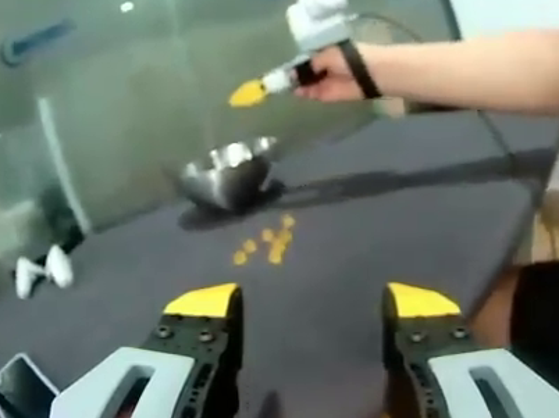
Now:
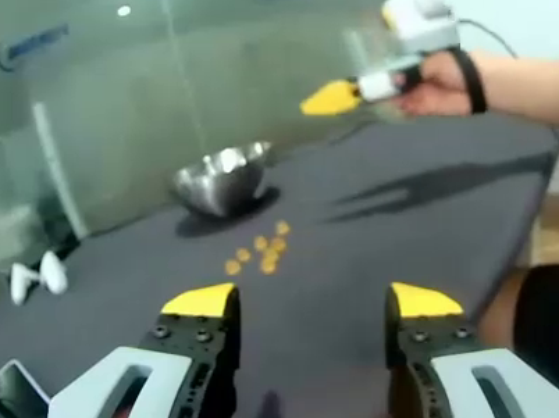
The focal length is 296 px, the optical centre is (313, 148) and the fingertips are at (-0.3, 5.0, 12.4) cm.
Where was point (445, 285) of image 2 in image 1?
[442, 284]
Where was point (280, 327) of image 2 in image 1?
[286, 317]
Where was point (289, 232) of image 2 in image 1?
[295, 225]
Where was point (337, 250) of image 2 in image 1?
[341, 243]
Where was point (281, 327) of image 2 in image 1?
[287, 317]
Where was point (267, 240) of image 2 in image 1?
[274, 232]
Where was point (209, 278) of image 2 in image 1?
[214, 270]
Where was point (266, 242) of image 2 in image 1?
[273, 234]
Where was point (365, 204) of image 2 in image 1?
[366, 200]
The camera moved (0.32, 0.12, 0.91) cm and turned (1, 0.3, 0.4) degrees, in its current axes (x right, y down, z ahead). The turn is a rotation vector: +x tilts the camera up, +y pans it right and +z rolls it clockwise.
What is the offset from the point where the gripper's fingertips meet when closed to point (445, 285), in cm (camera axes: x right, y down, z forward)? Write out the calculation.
Same point in image 1: (442, 284)
Lens distortion: too large to triangulate
Depth by eye: about 18.5 cm
Right of the camera: about 9.8 cm
Down from the camera: about 10.1 cm
Offset = (right, down, depth) - fingertips = (9.8, 10.1, 18.5) - (-0.3, 5.0, 12.4) = (10.1, 5.1, 6.1) cm
Would the fingertips close on that exact spot? no
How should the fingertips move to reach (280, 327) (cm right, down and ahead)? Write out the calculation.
Same point in image 1: (286, 317)
Lens distortion: too large to triangulate
Depth by eye: about 19.4 cm
Right of the camera: about -2.5 cm
Down from the camera: about 13.6 cm
Offset = (right, down, depth) - fingertips = (-2.5, 13.6, 19.4) - (-0.3, 5.0, 12.4) = (-2.2, 8.6, 7.0) cm
Would the fingertips close on that exact spot? no
